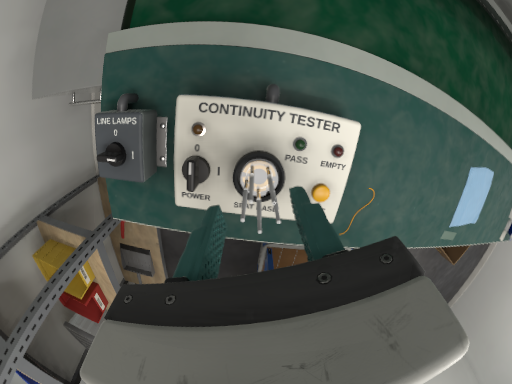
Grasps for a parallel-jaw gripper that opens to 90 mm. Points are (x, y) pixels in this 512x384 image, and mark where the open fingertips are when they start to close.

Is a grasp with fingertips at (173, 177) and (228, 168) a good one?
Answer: No

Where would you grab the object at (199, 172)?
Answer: [[182, 169], [218, 171]]

